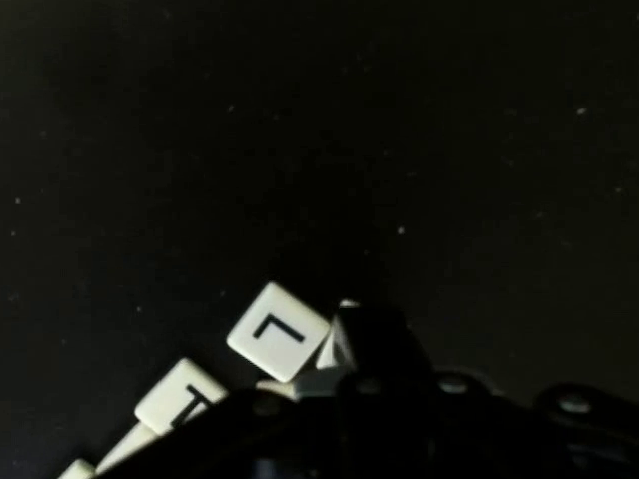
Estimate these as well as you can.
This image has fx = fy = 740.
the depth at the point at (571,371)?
About 200mm.

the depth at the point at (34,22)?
About 158mm.

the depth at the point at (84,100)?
About 163mm.

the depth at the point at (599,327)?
About 199mm.

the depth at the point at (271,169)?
About 174mm.

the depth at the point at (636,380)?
About 204mm.

